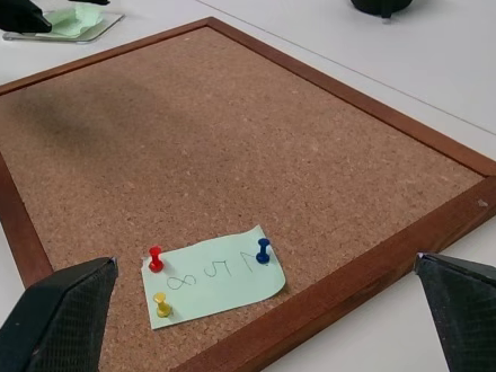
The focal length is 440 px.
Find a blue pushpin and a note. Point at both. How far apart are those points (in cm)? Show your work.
Blue pushpin: at (263, 257), depth ≈ 24.6 cm
Note: at (207, 277), depth ≈ 24.3 cm
Difference across the image ≈ 3.2 cm
Depth difference = 24.6 - 24.3 = 0.3 cm
Straight-line distance = √(difference across the image² + depth difference²) = √(3.2² + 0.3²) = 3.2 cm
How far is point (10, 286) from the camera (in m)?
0.263
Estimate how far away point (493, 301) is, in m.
0.075
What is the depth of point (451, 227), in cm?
25.0
